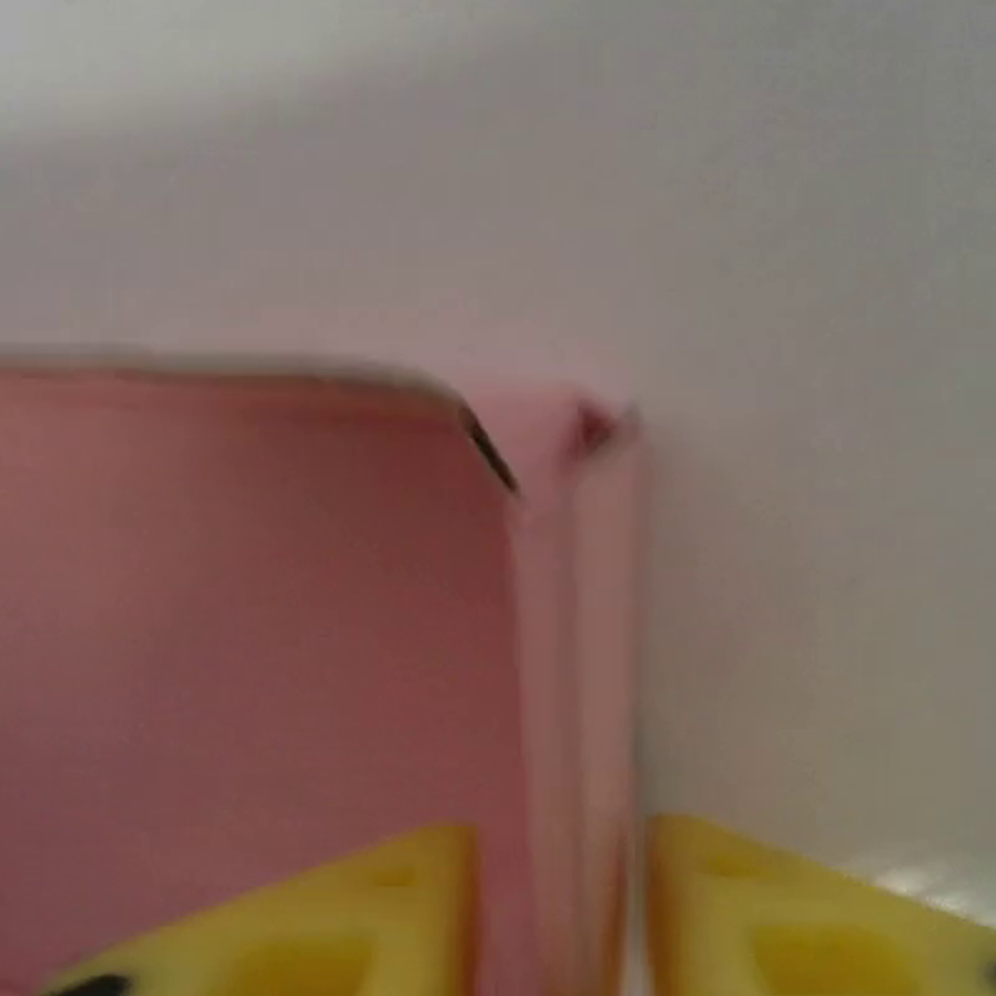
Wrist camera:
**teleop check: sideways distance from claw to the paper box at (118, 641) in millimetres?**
58 mm left

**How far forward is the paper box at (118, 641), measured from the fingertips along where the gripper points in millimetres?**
40 mm

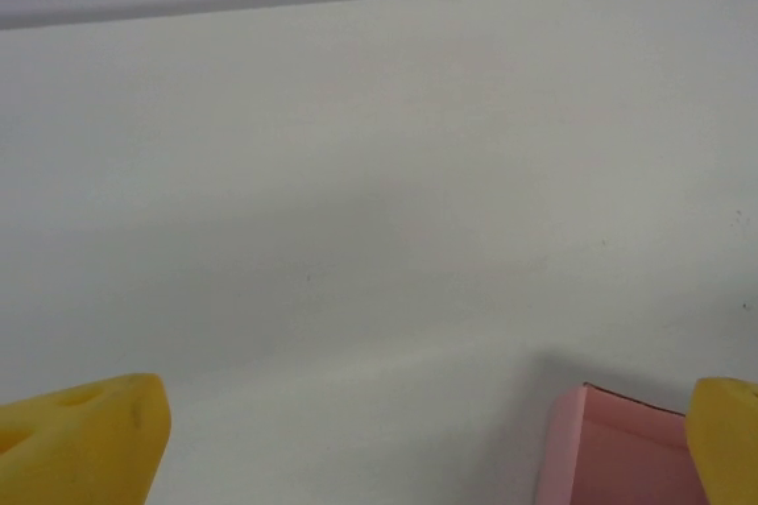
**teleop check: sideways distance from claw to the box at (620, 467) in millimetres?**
103 mm right

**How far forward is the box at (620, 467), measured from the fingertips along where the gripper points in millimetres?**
117 mm

